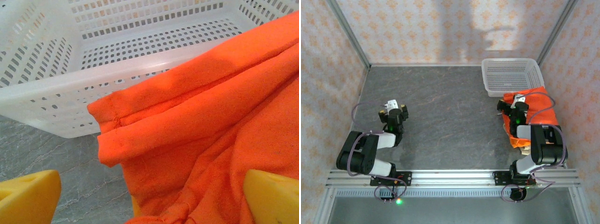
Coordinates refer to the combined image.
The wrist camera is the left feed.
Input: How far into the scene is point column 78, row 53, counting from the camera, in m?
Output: 0.305 meters
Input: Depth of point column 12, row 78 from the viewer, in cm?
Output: 17.2 centimeters
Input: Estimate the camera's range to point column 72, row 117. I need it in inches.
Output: 6.0 inches
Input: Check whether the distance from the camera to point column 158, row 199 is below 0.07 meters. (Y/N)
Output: N
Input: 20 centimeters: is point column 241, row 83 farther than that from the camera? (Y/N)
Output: N
